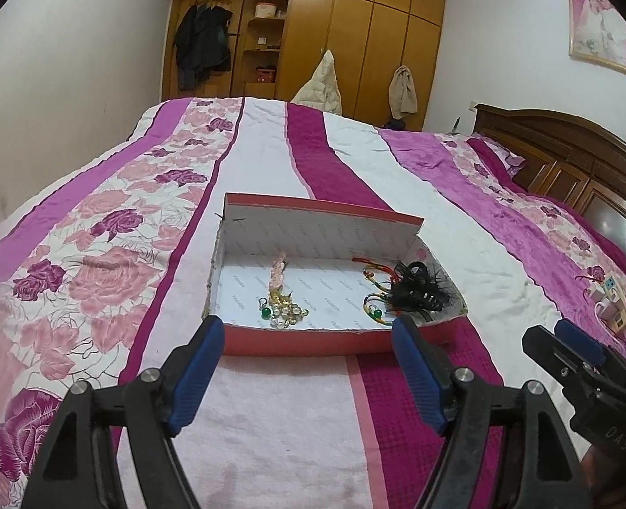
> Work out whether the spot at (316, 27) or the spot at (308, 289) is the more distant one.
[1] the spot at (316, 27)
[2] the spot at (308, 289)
[1] the spot at (316, 27)
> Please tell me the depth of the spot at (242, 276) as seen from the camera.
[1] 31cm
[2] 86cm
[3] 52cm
[1] 31cm
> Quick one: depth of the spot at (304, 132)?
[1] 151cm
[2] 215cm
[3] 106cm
[3] 106cm
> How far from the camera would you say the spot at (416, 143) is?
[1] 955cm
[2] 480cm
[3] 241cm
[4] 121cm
[4] 121cm
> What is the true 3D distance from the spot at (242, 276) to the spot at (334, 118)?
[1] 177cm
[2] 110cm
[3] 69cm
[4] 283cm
[2] 110cm
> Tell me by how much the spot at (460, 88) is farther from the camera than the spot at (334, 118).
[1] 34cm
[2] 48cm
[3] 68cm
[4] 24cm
[3] 68cm
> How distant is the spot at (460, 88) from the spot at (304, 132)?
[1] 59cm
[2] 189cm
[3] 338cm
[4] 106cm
[2] 189cm
